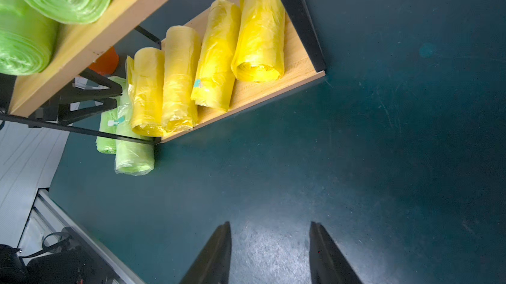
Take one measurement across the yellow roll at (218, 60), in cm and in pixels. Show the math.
Actual size ≈ 13.7 cm
Endpoints: (208, 106), (231, 2)
Apparent size = √((231 - 208)² + (106 - 2)²) = 107 px
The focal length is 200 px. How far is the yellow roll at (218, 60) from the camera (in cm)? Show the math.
Distance from the camera = focal length · actual size / apparent size = 200 · 13.7 / 107 = 25.6 cm
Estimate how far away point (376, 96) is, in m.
0.21
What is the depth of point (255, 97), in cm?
27.7
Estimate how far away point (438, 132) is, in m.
0.18
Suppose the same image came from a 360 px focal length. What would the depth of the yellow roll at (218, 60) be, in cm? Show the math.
Distance from the camera = focal length · actual size / apparent size = 360 · 13.7 / 107 = 46.1 cm
